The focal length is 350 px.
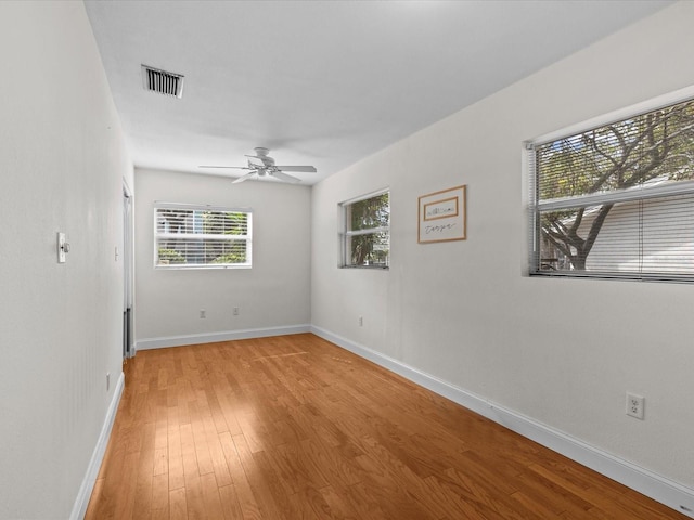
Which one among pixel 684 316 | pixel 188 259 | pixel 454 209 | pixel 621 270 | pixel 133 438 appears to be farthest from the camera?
pixel 188 259

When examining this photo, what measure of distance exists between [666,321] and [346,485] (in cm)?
191

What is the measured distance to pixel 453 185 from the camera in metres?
3.15

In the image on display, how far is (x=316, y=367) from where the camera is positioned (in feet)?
13.3

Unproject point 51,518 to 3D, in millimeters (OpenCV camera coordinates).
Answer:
(-1061, 928, 1271)

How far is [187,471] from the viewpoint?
209 centimetres

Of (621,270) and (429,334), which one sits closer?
(621,270)

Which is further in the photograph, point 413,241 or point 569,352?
point 413,241

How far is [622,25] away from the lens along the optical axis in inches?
77.1

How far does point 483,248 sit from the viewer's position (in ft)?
9.37

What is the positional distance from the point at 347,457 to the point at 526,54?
2790mm

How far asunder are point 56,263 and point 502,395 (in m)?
2.84

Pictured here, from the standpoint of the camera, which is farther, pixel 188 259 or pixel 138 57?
pixel 188 259

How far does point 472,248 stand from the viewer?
2.96 m

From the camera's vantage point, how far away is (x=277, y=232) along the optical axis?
19.1ft

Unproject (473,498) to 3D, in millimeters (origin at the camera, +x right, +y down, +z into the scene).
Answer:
(662, 1253, 1854)

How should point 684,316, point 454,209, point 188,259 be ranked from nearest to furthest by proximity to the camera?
point 684,316, point 454,209, point 188,259

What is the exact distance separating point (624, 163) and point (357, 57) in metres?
1.74

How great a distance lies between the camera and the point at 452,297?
3141 millimetres

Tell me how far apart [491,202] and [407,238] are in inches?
43.8

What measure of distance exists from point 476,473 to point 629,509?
2.36 feet

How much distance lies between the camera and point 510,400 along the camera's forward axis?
8.60ft

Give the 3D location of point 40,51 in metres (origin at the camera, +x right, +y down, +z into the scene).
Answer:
(-1.04, -0.71, 1.20)
